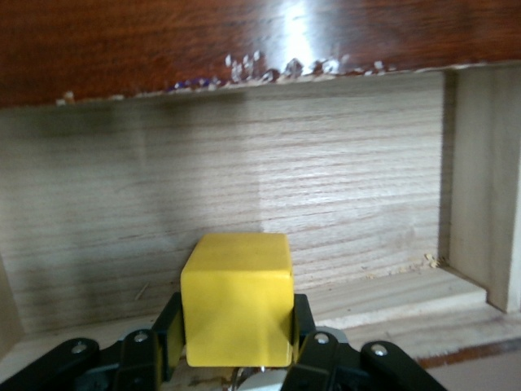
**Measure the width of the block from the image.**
around 49 mm

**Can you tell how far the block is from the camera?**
around 139 mm

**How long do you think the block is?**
around 71 mm

